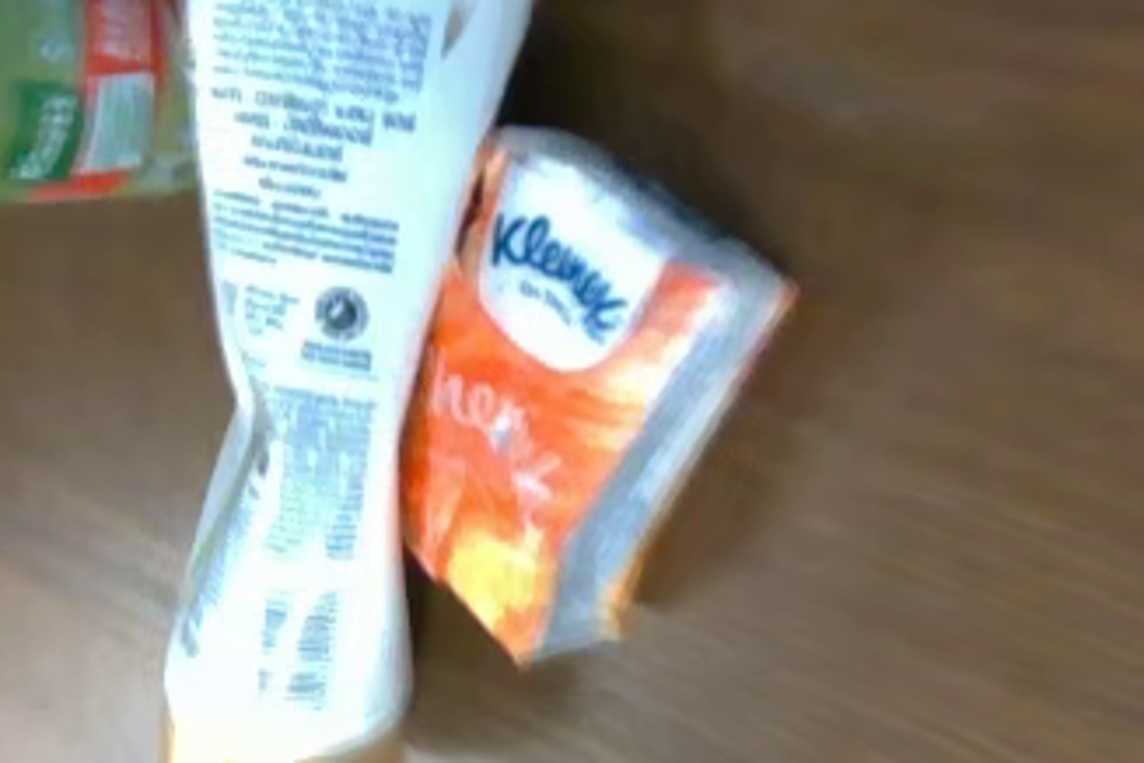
<question>How wide is the packet located at (610,309) where the fingers would close on it in cm?</question>
<answer>4.8 cm</answer>
<question>Looking at this picture, how long is the packet located at (610,309) in cm?</question>
<answer>7.5 cm</answer>
<question>What's the range from the camera to the packet located at (610,309) in cm?</question>
<answer>16.9 cm</answer>
